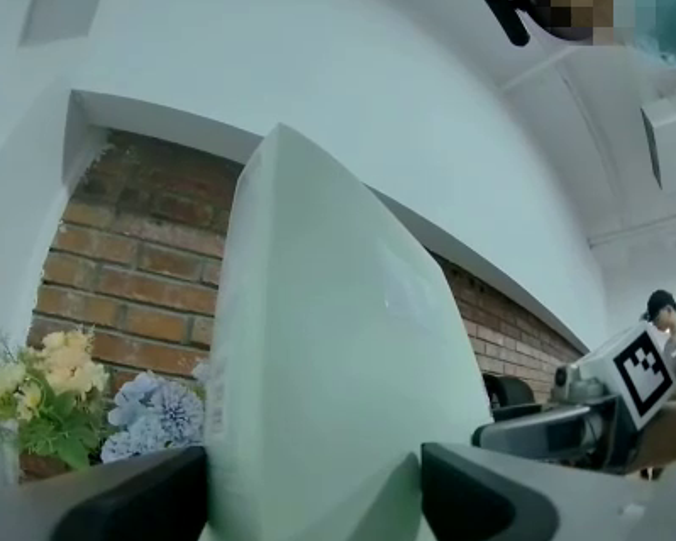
Out of the spot at pixel <504, 280> and the folder @ <329, 438>, which one is the farther away?
(A) the folder @ <329, 438>
(B) the spot at pixel <504, 280>
B
If I drew a straight line from the folder @ <329, 438> to the spot at pixel <187, 467>, how long would it be?
(A) 73 millimetres
(B) 52 millimetres
B
Need to know the nearer one: the spot at pixel <232, 165> or the spot at pixel <109, 370>.
(A) the spot at pixel <232, 165>
(B) the spot at pixel <109, 370>
B
